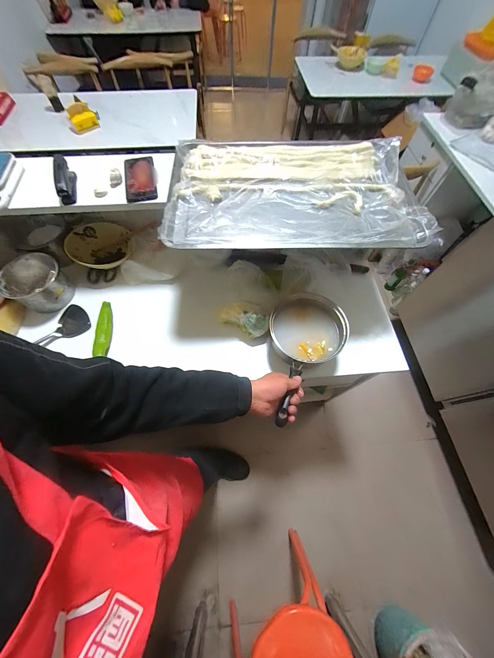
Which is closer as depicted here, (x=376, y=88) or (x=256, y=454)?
(x=256, y=454)

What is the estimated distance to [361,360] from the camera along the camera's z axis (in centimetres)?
68.0

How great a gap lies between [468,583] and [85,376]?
1.531 metres

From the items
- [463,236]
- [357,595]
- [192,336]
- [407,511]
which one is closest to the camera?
[192,336]

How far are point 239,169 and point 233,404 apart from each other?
1.850 ft

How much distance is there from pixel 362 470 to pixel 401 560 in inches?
14.17

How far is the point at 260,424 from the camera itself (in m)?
1.271

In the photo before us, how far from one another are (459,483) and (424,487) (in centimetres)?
15.5

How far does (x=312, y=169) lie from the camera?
0.617 m

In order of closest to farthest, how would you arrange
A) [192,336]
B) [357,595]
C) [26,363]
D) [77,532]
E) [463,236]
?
1. [77,532]
2. [26,363]
3. [192,336]
4. [357,595]
5. [463,236]

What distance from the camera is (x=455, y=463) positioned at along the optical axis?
46.07 inches

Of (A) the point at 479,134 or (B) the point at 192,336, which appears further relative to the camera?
(A) the point at 479,134

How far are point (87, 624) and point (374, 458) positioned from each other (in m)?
1.249

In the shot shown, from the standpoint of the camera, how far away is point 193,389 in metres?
0.412

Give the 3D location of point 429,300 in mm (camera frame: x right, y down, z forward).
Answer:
(1229, -190, 1643)

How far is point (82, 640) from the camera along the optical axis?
194mm

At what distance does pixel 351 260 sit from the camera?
0.832m

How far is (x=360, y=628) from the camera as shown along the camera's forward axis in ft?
2.925

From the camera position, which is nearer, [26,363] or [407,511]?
[26,363]

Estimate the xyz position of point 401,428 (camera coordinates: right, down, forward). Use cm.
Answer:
(75.6, 48.7, 119.1)

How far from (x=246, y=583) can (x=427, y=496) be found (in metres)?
0.886

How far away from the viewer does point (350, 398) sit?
1261mm

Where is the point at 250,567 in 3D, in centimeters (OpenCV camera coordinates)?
(1.3, 101.1, 103.1)
